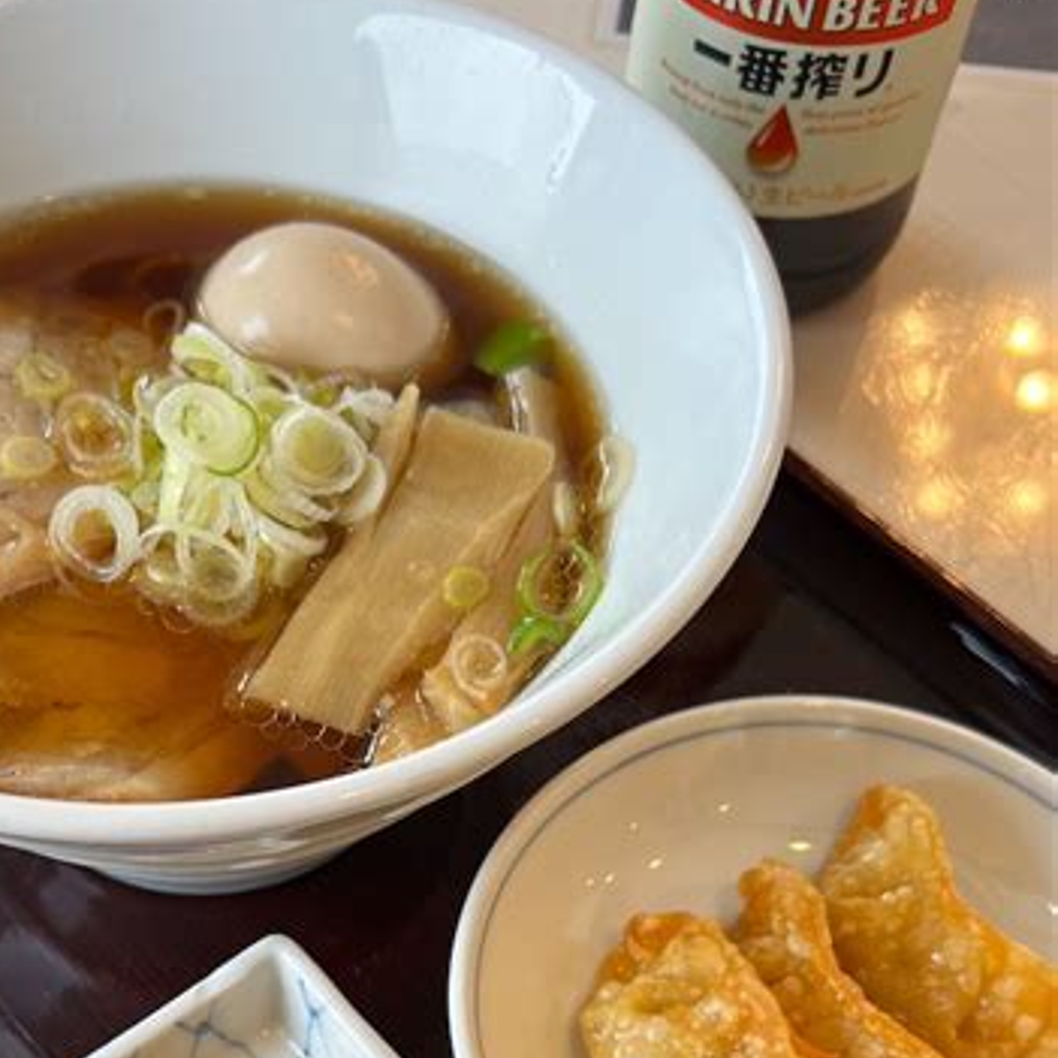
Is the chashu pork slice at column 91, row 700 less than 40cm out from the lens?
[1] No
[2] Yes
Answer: [1]
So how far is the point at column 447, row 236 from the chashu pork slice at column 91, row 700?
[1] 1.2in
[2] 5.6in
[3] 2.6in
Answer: [2]
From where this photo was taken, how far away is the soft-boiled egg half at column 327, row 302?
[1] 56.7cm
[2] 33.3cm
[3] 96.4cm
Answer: [1]
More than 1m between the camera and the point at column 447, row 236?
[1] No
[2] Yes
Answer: [1]
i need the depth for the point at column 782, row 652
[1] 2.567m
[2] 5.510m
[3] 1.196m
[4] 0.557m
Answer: [4]
